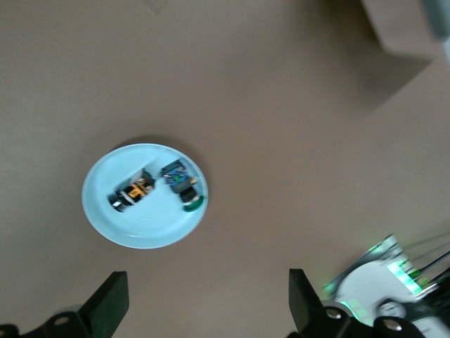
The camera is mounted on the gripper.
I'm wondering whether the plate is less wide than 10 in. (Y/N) Y.
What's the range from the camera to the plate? 18.3 in.
